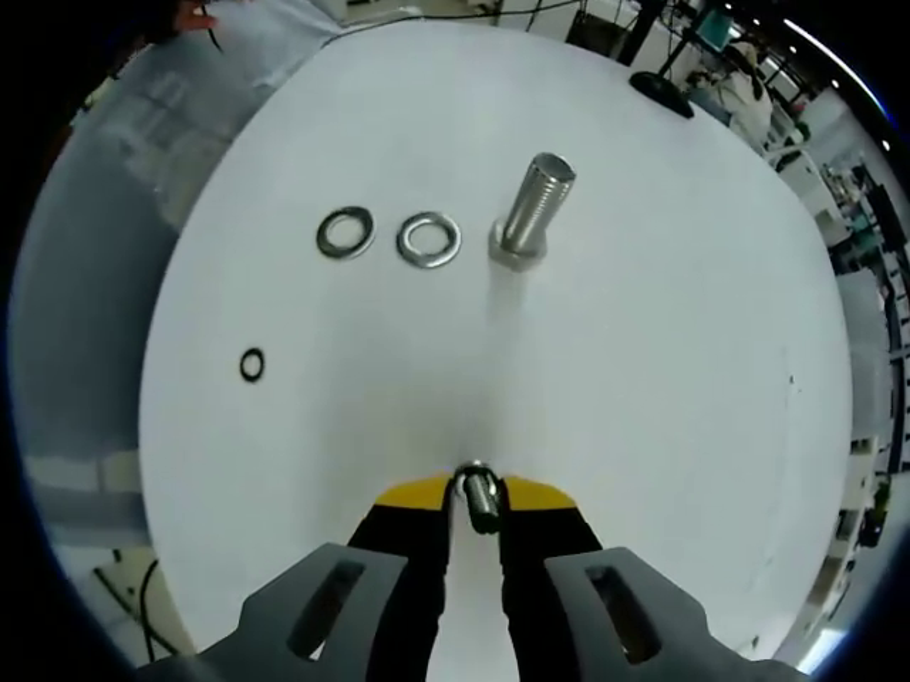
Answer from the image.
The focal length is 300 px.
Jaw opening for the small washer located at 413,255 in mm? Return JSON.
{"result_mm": 35}
